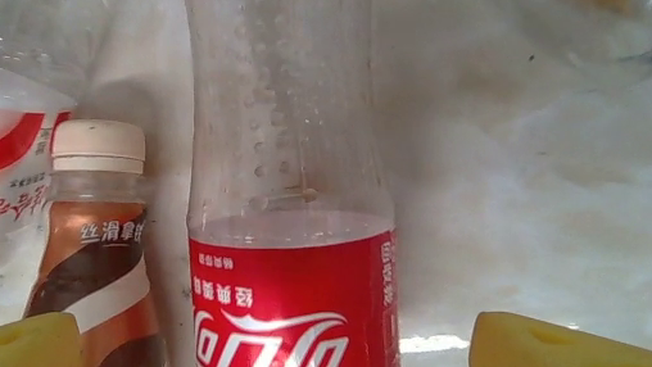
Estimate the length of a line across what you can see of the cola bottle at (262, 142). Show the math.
Actual size: about 6.4 cm
Opposite edges: (194, 146), (372, 136)
Apparent size = sqrt((372 - 194)^2 + (146 - 136)^2) = 178 px
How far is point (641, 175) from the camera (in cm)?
16.0
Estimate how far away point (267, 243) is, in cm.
12.9
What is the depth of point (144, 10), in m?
0.198
